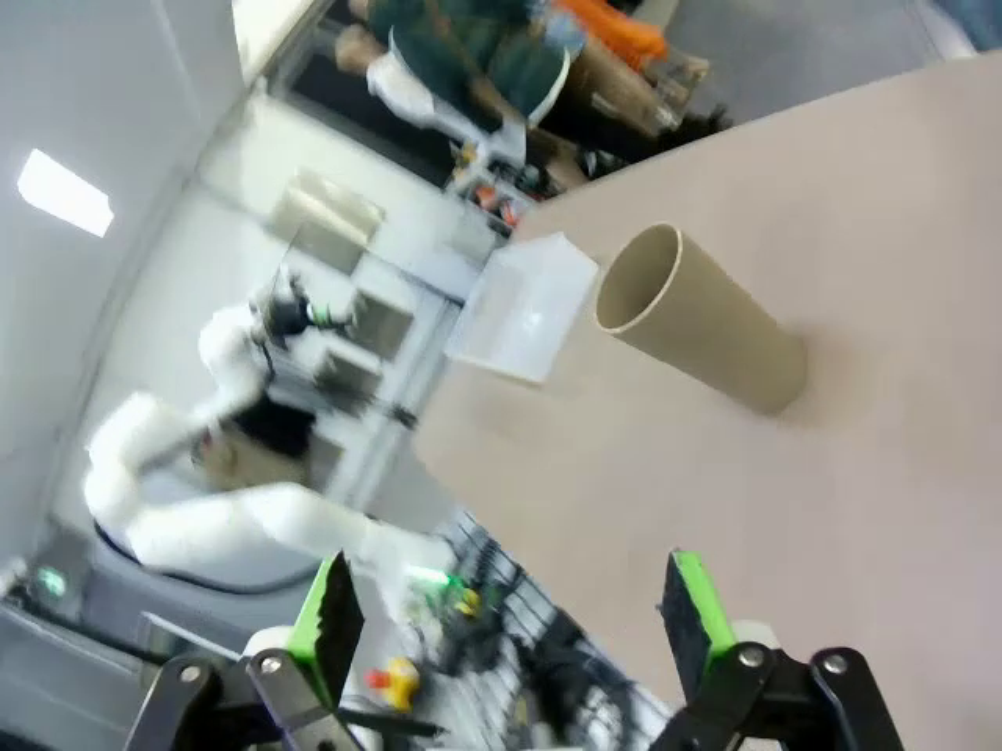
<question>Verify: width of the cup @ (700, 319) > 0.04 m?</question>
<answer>yes</answer>
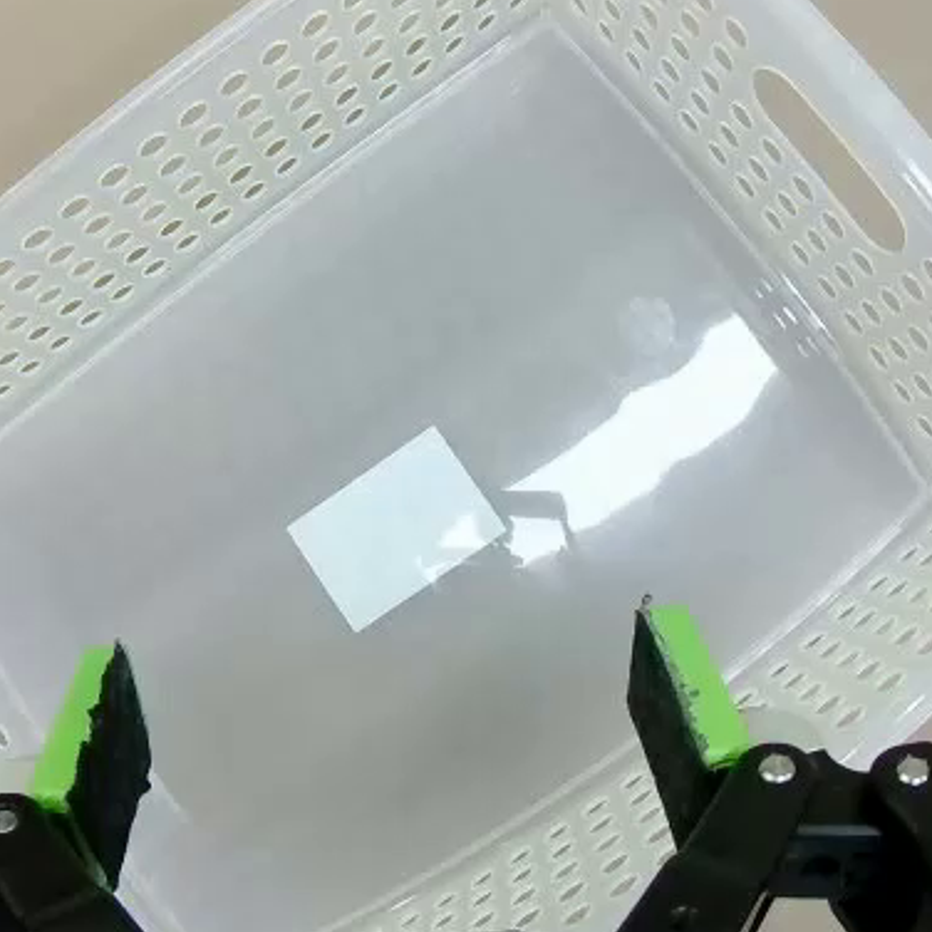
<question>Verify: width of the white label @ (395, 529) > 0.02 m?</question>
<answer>yes</answer>
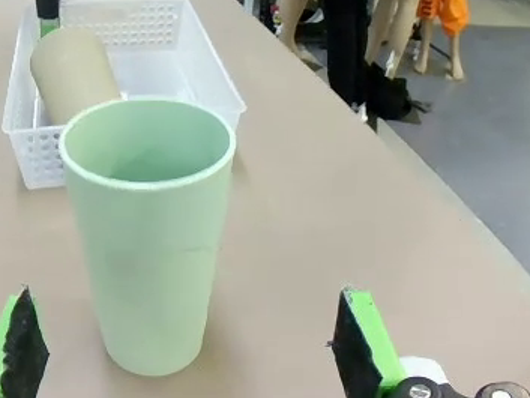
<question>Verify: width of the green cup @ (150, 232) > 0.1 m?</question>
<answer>no</answer>
